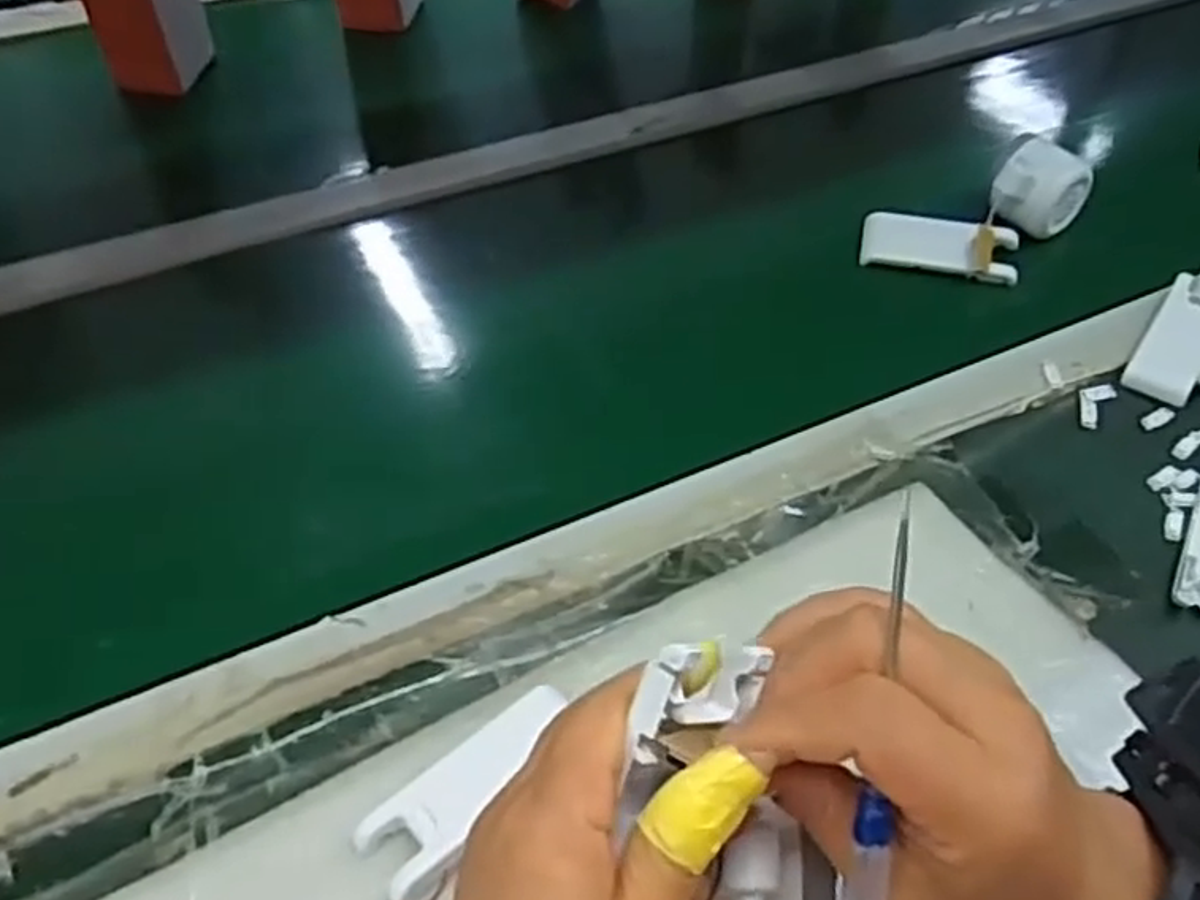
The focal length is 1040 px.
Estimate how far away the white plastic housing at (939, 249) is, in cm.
70.9
